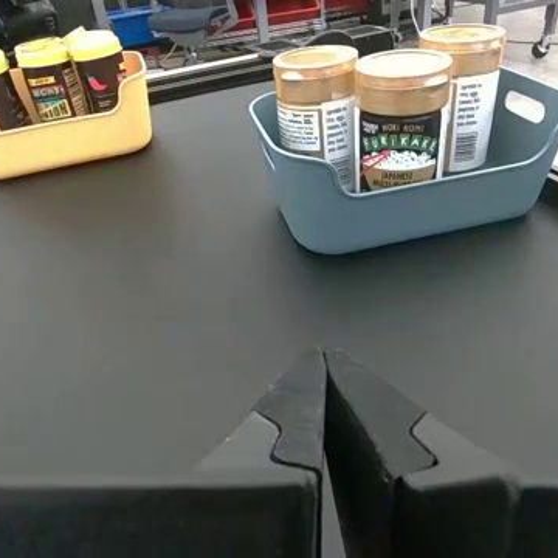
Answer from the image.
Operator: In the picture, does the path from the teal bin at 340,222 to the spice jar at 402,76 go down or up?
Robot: up
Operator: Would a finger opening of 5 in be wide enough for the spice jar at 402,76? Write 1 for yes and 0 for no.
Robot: 1
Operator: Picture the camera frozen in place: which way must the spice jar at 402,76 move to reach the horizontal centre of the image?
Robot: left
